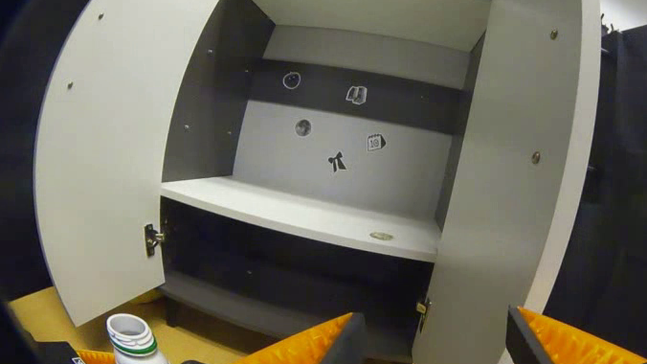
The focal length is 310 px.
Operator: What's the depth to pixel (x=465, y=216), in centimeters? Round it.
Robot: 29 centimeters.
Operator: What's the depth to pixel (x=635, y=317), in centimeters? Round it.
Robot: 45 centimeters.
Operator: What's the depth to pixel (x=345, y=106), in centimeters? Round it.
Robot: 65 centimeters.
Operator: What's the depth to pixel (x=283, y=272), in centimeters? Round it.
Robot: 69 centimeters.
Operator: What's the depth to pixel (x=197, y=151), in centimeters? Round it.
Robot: 57 centimeters.
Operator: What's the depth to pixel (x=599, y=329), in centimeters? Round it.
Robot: 57 centimeters.
